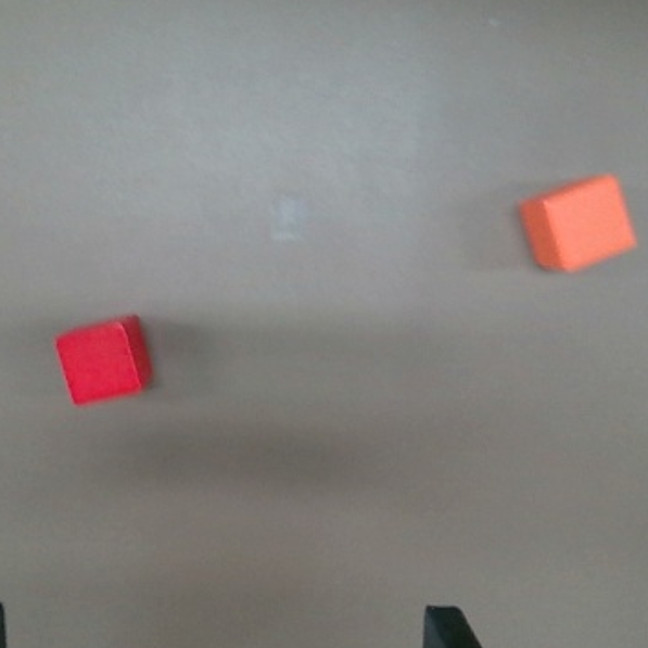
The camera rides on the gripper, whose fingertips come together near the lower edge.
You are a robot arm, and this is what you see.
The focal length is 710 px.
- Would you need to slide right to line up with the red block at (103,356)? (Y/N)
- N
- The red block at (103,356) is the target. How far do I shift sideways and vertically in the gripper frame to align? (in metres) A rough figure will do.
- It's 0.10 metres left and 0.03 metres up in the gripper's frame.
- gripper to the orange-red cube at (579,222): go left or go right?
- Pretty sure it's right.
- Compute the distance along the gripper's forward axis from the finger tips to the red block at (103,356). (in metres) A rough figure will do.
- That'd be 0.32 metres.
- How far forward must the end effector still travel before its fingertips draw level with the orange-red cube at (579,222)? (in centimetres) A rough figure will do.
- Around 32 centimetres forward.
